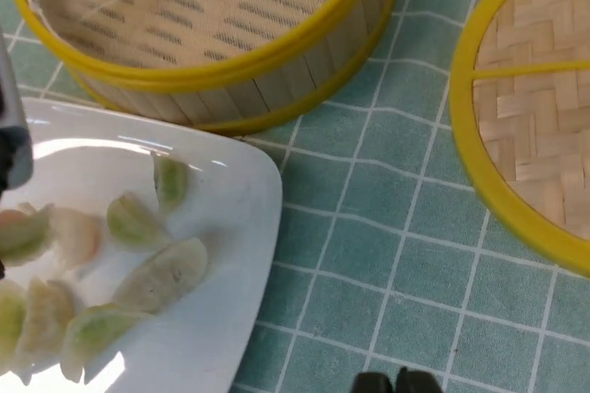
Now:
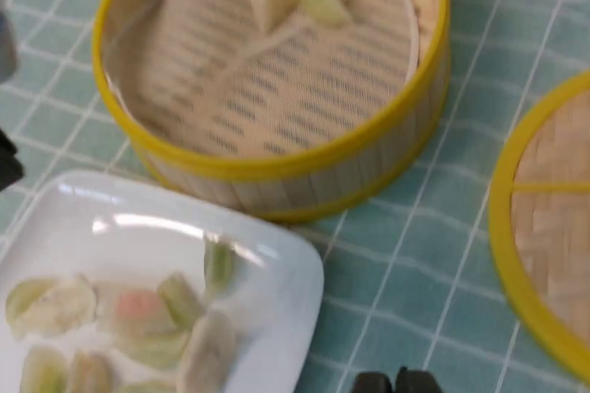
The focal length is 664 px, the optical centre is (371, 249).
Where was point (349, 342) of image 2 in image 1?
[316, 249]
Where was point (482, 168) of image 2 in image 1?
[440, 58]
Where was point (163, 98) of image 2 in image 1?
[91, 13]
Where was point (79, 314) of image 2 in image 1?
[30, 244]
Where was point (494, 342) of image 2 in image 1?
[465, 233]
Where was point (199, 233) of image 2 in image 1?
[147, 152]
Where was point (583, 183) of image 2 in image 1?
[546, 62]
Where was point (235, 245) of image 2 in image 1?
[185, 161]
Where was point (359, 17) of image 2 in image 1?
out of view
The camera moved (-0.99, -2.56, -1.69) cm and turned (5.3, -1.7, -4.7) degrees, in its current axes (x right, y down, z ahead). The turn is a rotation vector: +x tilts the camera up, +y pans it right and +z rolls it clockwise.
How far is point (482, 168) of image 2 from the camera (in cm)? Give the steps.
In image 1: (440, 58)
Lens distortion: small
Without the rotation = (440, 58) rotated by (-5.3, 1.7, 4.7) degrees = (471, 129)
Parallax in y = 129 - 168 = -39 px
Pixels from centre = 129 - 249 = -120 px
Depth = (focal length * move down - pixels from centre * move ahead) / parallax = (664 * (-2.56) - (-120) * (-1.69)) / (-39) = (-1699.84 - 202.8) / (-39) = -1902.64 / (-39) = 48.8 cm
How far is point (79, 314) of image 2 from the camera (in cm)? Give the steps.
In image 1: (30, 244)
Lens distortion: small
Without the rotation = (30, 244) rotated by (-5.3, 1.7, 4.7) degrees = (53, 278)
Parallax in y = 278 - 314 = -36 px
Pixels from centre = 278 - 249 = 29 px
Depth = (focal length * move down - pixels from centre * move ahead) / parallax = (664 * (-2.56) - 29 * (-1.69)) / (-36) = (-1699.84 - (-49.01)) / (-36) = -1650.83 / (-36) = 45.9 cm
